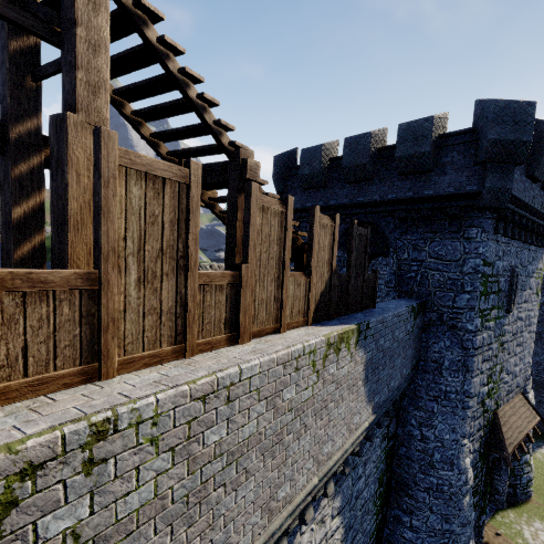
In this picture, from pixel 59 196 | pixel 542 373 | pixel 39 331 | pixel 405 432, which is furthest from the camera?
pixel 542 373

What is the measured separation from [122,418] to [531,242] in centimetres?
1842

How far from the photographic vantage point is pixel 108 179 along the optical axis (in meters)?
3.22

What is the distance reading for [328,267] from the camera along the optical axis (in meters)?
7.20

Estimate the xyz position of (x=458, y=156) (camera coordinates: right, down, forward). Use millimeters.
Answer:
(6450, -3948, 12270)

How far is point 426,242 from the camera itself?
44.2 feet

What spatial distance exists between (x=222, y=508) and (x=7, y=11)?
5266 millimetres

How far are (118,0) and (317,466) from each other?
7.00 meters

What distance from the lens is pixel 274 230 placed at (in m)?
5.47

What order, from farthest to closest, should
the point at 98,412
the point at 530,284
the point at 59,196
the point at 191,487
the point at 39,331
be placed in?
the point at 530,284 > the point at 59,196 > the point at 191,487 > the point at 39,331 > the point at 98,412

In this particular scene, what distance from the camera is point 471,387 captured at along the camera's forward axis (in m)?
12.3

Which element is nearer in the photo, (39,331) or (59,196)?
(39,331)

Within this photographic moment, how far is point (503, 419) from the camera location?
14.4 m

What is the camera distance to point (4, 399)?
2636 millimetres

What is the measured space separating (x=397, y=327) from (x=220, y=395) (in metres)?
7.48

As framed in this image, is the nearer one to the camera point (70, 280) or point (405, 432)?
point (70, 280)

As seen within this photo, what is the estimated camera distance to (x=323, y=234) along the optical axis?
271 inches

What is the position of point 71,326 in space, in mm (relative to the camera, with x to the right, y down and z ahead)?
(-1685, 471, 3037)

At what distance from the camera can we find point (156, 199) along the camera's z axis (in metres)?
3.70

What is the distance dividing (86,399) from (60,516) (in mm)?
796

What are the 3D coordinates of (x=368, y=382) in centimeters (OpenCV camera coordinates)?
(227, 258, 799)

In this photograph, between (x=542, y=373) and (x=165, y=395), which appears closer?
(x=165, y=395)

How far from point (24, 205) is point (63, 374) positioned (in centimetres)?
272
